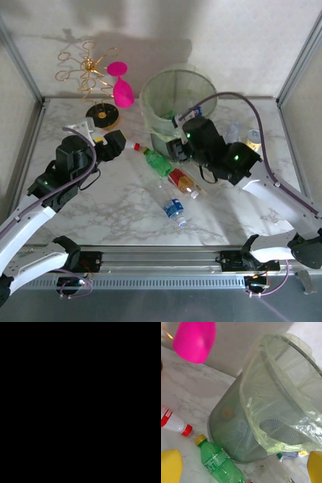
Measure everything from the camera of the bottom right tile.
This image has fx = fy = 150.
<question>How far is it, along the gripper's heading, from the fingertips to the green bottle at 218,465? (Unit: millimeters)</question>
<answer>178</answer>
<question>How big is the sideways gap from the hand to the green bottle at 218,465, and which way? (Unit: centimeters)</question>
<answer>left by 6.2</answer>
